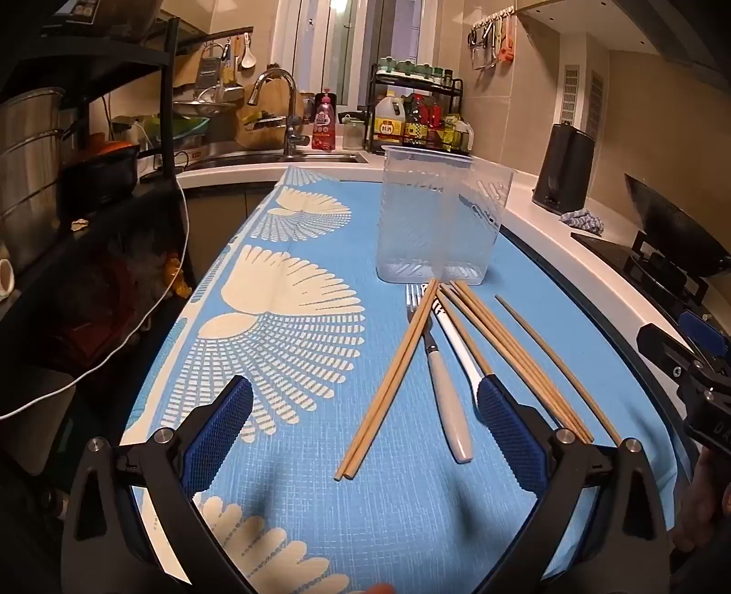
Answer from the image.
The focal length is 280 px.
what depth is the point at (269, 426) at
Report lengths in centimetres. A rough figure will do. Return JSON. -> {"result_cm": 17}
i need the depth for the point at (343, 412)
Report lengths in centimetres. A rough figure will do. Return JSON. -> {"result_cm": 19}
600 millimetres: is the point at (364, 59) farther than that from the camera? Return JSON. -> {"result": true}
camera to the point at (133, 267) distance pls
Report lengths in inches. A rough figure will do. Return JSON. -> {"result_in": 24}
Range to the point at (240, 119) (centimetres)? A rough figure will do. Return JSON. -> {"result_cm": 96}
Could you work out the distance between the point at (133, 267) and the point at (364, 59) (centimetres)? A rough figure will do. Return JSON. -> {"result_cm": 130}
